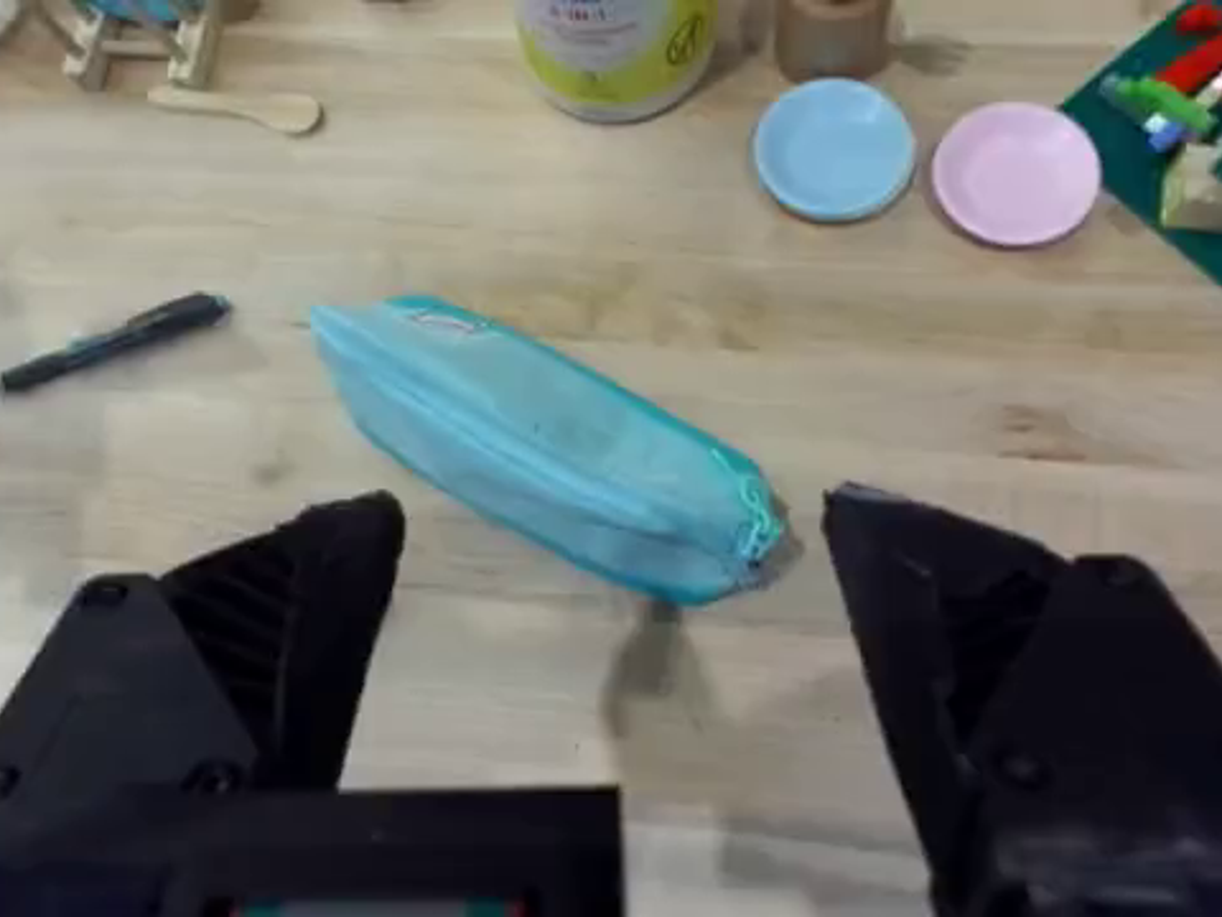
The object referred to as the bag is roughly 0.238 metres long.
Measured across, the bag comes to 0.082 metres.
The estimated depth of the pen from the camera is 0.510 metres.
